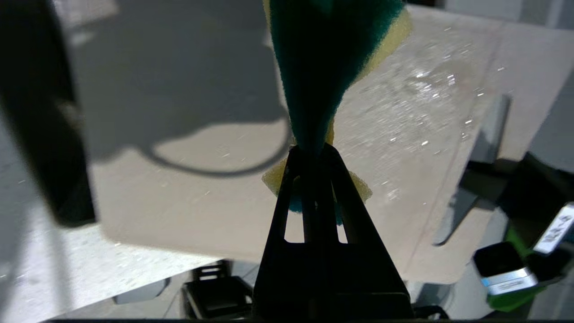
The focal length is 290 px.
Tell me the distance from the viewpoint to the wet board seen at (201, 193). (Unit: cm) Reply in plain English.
Relative to the camera, the wet board seen at (201, 193) sits at a depth of 27.2 cm.

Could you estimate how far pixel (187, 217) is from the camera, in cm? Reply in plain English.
The distance from the camera to pixel (187, 217) is 28.1 cm.

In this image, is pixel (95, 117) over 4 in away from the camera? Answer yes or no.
yes

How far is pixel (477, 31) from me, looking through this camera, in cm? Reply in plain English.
Seen from the camera, pixel (477, 31) lies at a depth of 21.4 cm.

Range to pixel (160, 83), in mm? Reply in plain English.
From the viewpoint of this photo, pixel (160, 83) is 232 mm away.

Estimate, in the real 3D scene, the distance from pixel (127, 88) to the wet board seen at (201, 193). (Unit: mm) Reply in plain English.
Straight-line distance, pixel (127, 88) to the wet board seen at (201, 193): 108 mm.

